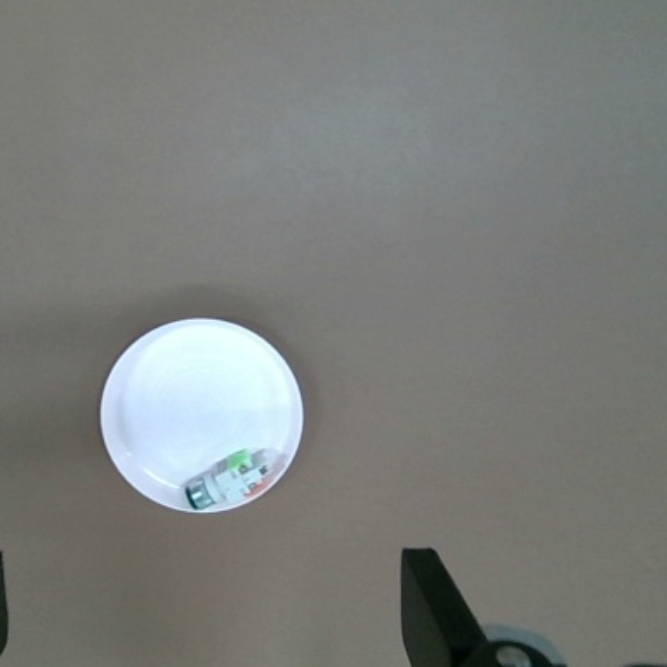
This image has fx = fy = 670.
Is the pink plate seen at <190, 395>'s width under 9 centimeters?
No
